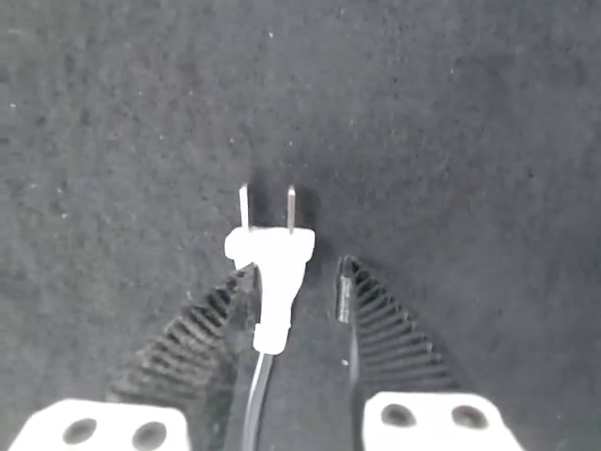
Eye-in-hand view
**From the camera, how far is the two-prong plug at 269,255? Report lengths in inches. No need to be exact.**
5 in

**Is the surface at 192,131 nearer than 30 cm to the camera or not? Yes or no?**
Yes

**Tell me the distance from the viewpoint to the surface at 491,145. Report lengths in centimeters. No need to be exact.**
11 cm

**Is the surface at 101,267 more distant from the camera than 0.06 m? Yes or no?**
Yes

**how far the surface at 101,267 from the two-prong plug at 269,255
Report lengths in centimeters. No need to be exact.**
5 cm

